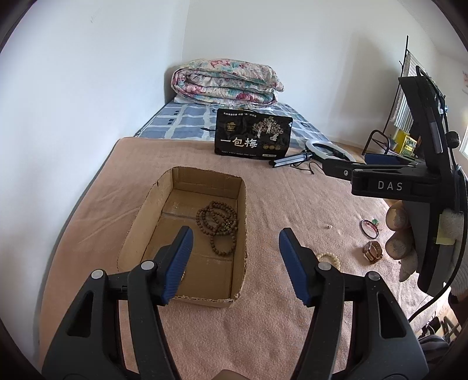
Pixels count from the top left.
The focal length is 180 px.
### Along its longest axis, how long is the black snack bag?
approx. 236 mm

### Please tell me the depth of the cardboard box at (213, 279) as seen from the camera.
approx. 257 mm

